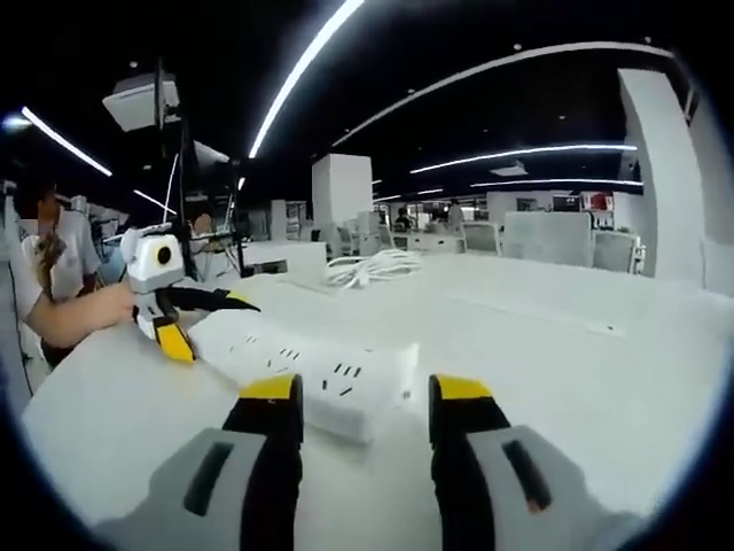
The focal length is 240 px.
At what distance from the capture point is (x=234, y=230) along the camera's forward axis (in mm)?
1505

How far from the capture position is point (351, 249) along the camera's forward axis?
413.0 cm

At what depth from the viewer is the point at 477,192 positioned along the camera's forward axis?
14.788 feet

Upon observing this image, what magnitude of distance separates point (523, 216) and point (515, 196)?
4.010 m

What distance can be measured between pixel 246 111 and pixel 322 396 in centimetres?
393.0

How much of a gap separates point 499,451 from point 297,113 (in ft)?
13.490

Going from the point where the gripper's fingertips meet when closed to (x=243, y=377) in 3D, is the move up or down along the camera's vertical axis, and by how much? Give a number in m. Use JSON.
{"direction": "down", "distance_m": 0.022}

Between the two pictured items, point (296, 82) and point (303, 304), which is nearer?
point (303, 304)

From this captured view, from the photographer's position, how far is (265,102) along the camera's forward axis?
2531 millimetres

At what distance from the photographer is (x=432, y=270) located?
0.621 metres

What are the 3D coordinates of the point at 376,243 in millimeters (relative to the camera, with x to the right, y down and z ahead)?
(163, -459, 3765)

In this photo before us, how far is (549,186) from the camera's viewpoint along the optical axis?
3450mm

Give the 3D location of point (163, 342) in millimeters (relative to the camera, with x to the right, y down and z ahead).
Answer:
(-195, 67, 165)

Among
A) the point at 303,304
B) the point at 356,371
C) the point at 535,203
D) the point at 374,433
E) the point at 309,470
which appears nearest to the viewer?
the point at 309,470

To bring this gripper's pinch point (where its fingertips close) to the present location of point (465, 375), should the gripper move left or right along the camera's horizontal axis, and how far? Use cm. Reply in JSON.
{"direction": "right", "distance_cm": 6.4}

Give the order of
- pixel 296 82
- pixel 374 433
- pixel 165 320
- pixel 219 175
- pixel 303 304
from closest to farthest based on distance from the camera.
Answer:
pixel 374 433
pixel 165 320
pixel 303 304
pixel 219 175
pixel 296 82

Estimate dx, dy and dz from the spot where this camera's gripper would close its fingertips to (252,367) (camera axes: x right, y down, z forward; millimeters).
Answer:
(-93, 12, 23)

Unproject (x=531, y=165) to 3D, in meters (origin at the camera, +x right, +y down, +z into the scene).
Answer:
(3.278, -2.131, 3.633)

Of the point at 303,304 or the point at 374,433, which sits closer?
the point at 374,433

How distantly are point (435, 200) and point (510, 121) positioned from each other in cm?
247.8

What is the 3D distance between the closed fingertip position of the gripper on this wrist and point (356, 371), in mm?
18

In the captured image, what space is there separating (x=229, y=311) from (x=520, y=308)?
1.240ft

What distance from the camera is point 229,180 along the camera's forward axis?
1.528 metres

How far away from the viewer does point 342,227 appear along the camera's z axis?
412.6 centimetres

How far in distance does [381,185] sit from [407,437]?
5.695m

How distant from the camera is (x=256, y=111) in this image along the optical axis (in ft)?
8.920

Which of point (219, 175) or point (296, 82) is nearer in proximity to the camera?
point (219, 175)
